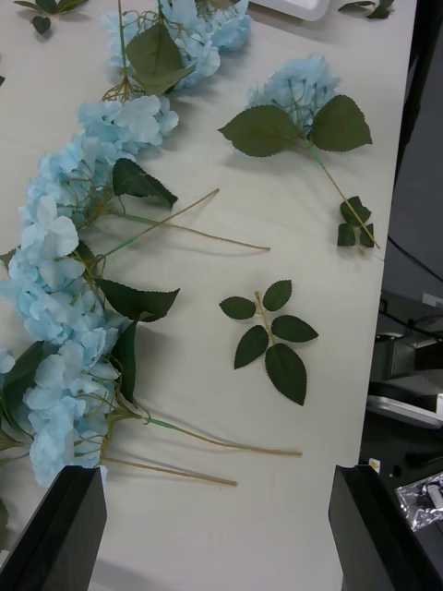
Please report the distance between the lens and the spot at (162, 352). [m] 0.430 m
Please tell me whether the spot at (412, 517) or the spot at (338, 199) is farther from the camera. The spot at (412, 517)
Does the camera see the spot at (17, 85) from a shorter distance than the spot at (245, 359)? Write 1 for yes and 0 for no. 0
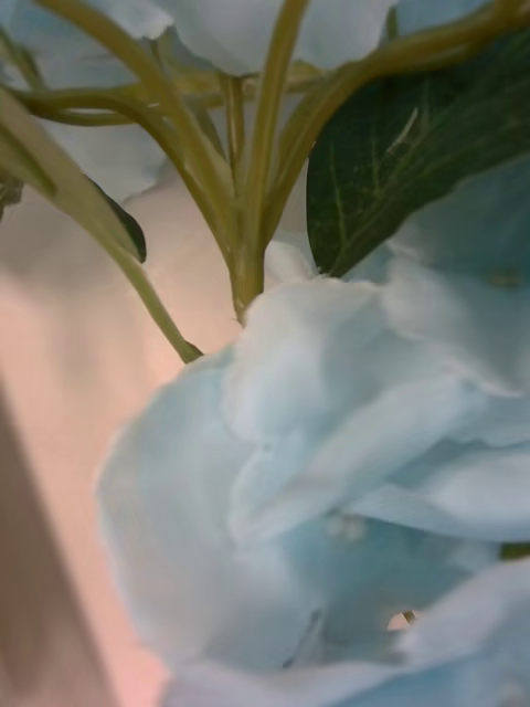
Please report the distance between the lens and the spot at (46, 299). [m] 0.122 m
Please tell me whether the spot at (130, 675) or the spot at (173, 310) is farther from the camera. The spot at (130, 675)
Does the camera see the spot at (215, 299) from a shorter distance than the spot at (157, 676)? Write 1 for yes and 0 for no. 1
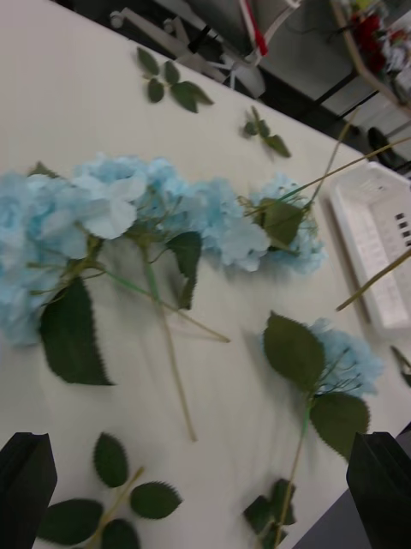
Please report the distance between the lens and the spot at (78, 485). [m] 0.279 m
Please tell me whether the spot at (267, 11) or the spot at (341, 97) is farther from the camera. The spot at (341, 97)
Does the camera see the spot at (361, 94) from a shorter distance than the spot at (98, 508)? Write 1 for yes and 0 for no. 0
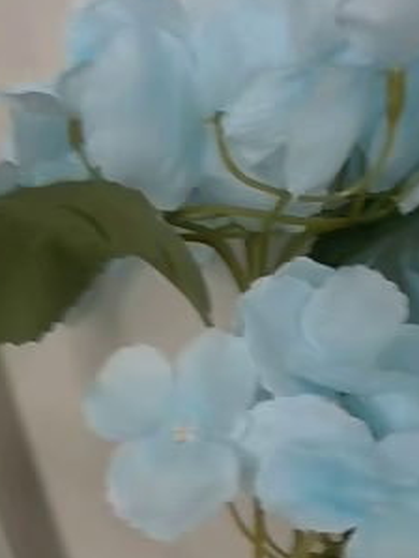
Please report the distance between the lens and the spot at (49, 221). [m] 0.204 m
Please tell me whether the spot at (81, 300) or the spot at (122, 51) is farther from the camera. The spot at (81, 300)
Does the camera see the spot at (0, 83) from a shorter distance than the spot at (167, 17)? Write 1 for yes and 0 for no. 0
